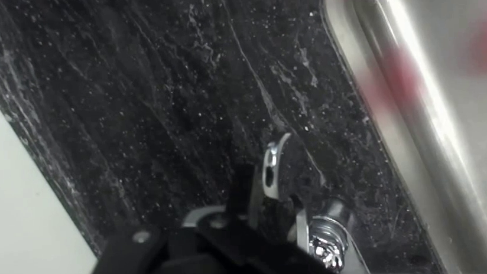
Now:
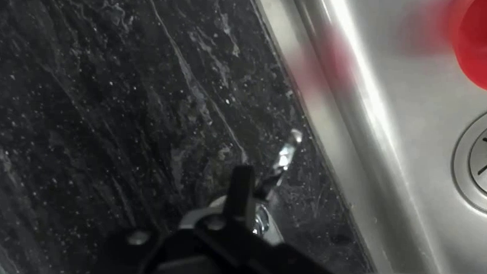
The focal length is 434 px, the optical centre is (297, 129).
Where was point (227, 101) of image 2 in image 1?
[306, 128]
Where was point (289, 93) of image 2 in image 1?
[365, 119]
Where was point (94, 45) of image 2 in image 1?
[186, 81]
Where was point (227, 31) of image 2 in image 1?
[306, 64]
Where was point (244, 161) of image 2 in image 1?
[322, 184]
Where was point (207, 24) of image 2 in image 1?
[287, 58]
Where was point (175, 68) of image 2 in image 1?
[258, 99]
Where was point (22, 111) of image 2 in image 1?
[130, 143]
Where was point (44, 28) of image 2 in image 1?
[143, 67]
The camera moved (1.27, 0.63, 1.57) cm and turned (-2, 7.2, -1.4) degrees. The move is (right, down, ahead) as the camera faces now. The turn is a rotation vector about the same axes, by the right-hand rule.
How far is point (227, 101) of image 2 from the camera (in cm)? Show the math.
In image 1: (306, 128)
Lens distortion: small
Without the rotation = (306, 128) rotated by (2, -7.2, 1.4) degrees = (251, 112)
Parallax in x = 251 - 227 = 24 px
Pixels from centre = 251 - 297 = -46 px
Depth = (focal length · move right - pixels from centre · move ahead) / parallax = (434 · 1.27 - (-46) · 1.57) / 24 = (551.18 - (-72.22)) / 24 = 623.4 / 24 = 26.0 cm
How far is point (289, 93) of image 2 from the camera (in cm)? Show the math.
In image 1: (365, 119)
Lens distortion: small
Without the rotation = (365, 119) rotated by (2, -7.2, 1.4) degrees = (310, 105)
Parallax in x = 310 - 289 = 21 px
Pixels from centre = 310 - 297 = 13 px
Depth = (focal length · move right - pixels from centre · move ahead) / parallax = (434 · 1.27 - 13 · 1.57) / 21 = (551.18 - 20.41) / 21 = 530.77 / 21 = 25.3 cm
